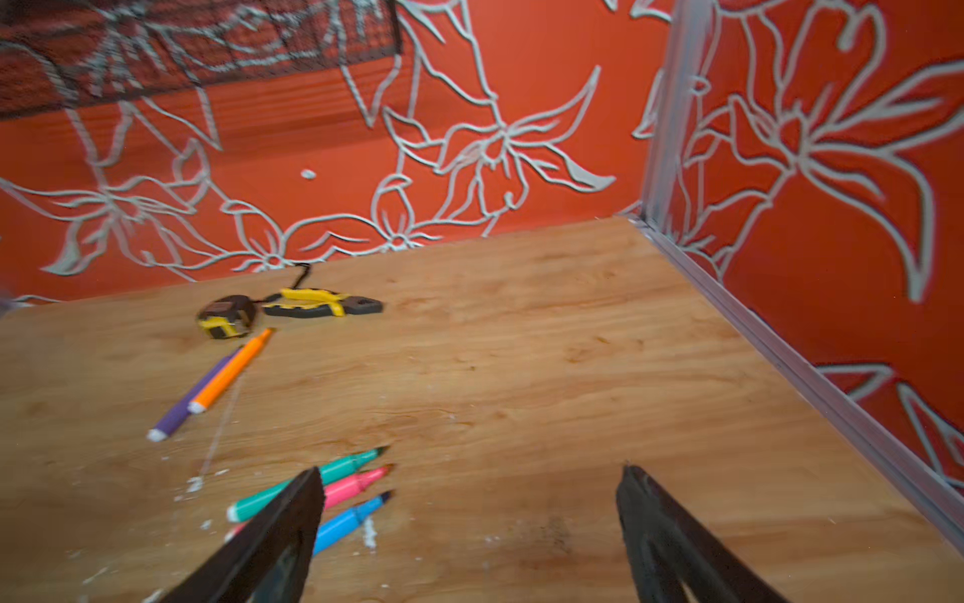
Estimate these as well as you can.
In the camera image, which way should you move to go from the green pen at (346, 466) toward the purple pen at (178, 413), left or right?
Left.
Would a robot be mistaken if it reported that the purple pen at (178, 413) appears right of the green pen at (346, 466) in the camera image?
Yes.
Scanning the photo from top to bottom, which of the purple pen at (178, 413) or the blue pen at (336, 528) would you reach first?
The purple pen.
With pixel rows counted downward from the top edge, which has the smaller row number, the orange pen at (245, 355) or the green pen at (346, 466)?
The orange pen.
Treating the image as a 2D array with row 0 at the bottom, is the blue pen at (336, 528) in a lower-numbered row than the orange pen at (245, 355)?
Yes.
